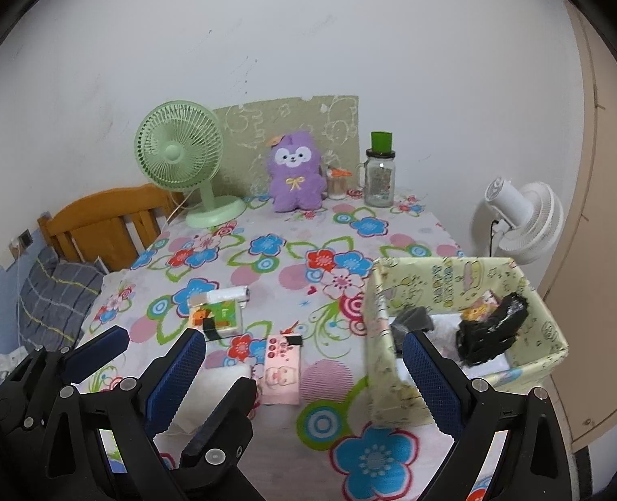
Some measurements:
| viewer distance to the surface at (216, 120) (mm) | 443 |
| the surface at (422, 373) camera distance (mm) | 86 |
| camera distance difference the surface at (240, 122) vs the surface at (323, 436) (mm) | 428 |
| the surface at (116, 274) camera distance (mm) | 625 |
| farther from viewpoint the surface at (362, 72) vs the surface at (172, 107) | surface at (362, 72) |
